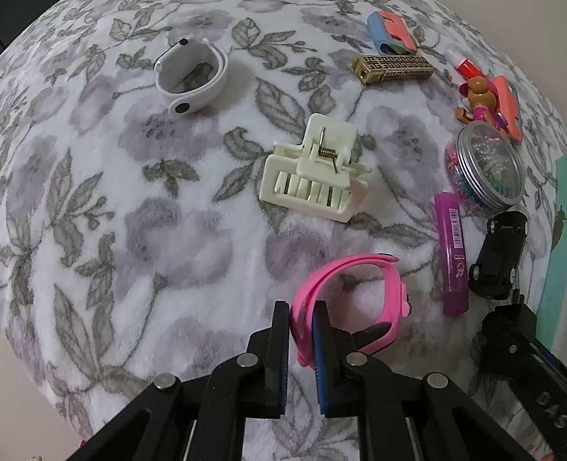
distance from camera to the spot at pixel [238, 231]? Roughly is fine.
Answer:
0.14 m
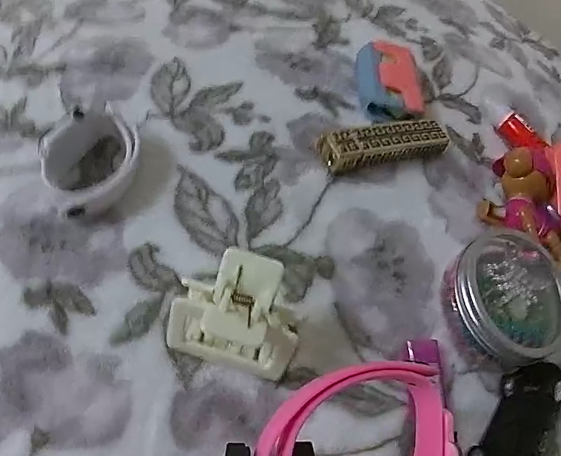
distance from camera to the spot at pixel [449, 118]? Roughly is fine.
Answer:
0.30 m
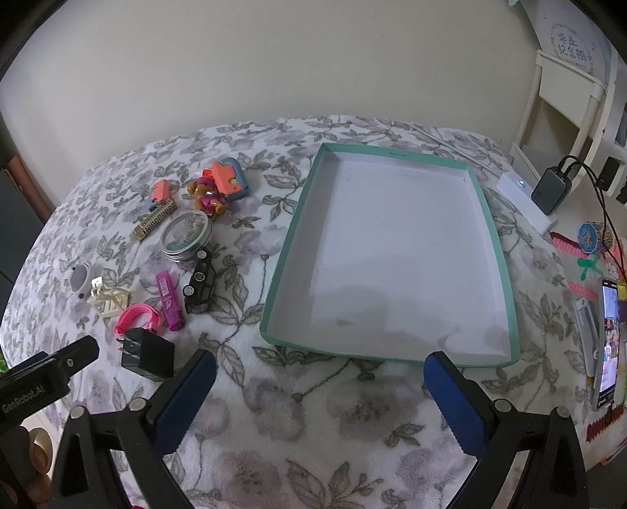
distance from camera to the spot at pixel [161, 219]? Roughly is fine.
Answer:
0.33 m
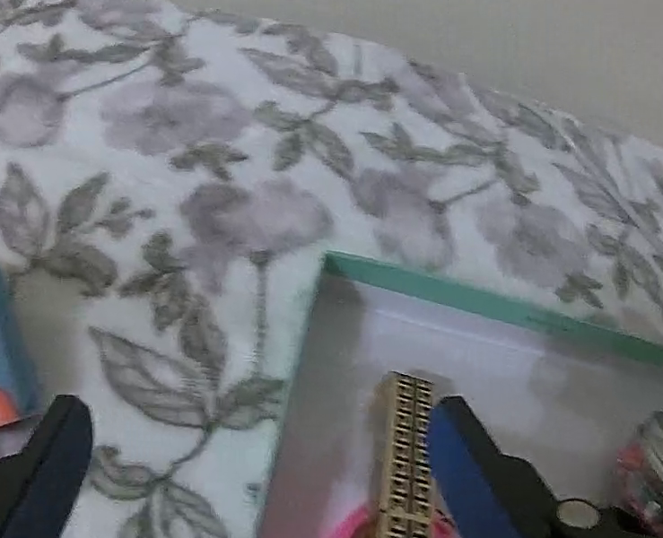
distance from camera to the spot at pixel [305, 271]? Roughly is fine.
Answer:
0.25 m
